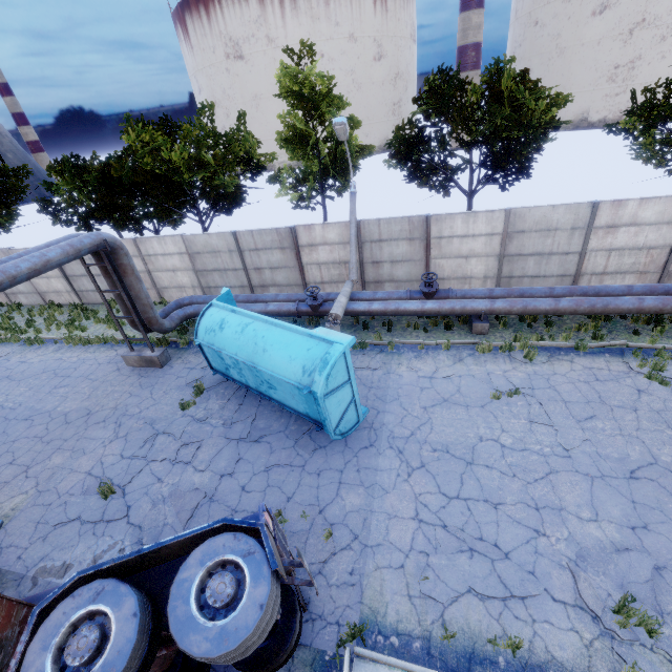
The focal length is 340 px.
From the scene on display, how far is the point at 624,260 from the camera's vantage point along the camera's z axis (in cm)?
1290

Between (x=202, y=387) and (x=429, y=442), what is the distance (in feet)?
25.2

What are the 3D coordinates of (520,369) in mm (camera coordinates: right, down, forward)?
(5874, 1054, 10711)

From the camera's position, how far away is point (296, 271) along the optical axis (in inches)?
634

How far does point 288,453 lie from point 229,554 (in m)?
4.72

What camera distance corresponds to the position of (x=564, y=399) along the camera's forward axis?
30.9ft

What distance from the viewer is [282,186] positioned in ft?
61.6

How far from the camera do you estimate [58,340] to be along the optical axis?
16.8 meters

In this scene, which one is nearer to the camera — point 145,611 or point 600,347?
point 145,611

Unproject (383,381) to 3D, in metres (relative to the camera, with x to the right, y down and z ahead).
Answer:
(1.57, 1.50, 11.05)

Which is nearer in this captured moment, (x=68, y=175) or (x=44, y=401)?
(x=44, y=401)

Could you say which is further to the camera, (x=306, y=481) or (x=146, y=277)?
(x=146, y=277)

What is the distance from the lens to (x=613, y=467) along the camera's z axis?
24.9 feet

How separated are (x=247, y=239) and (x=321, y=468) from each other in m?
11.2

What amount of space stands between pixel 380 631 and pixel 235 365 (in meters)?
7.26

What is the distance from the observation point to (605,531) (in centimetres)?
654

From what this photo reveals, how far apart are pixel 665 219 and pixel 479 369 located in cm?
877

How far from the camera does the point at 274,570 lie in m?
4.41

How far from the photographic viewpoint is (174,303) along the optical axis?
51.4ft

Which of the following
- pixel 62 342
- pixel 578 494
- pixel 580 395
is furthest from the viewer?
pixel 62 342

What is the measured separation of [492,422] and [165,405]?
33.8ft

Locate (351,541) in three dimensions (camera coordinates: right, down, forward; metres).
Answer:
(0.32, 4.28, 7.01)

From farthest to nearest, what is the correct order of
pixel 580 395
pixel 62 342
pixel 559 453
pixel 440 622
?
pixel 62 342, pixel 580 395, pixel 559 453, pixel 440 622
